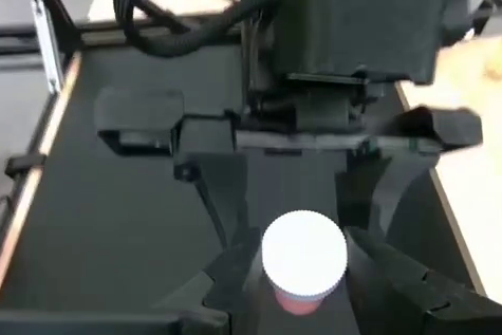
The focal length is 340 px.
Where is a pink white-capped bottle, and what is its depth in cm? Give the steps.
Location: (300, 263)
Opposite edges: (286, 213), (324, 299)
Apparent size = sqrt((324 - 286)^2 + (299 - 213)^2) = 94 px
Physical size ≈ 2.9 cm
Distance = focal length * physical size / apparent size = 340 * 2.9 / 94 = 10.5 cm
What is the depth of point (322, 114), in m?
0.16
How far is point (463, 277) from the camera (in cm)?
40.8
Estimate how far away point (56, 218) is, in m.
0.47
